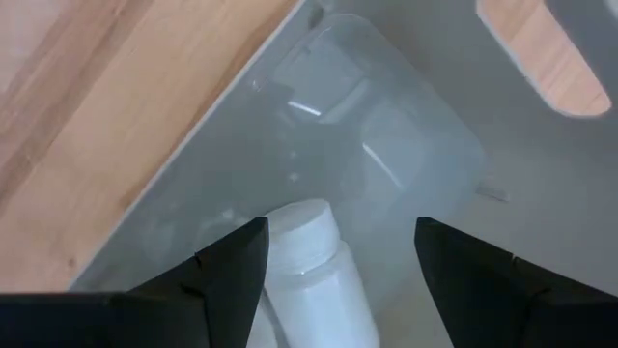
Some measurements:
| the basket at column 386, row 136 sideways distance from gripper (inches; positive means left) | -1.0 |
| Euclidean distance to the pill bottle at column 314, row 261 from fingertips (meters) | 0.020 |
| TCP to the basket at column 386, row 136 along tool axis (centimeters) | 5.2 |
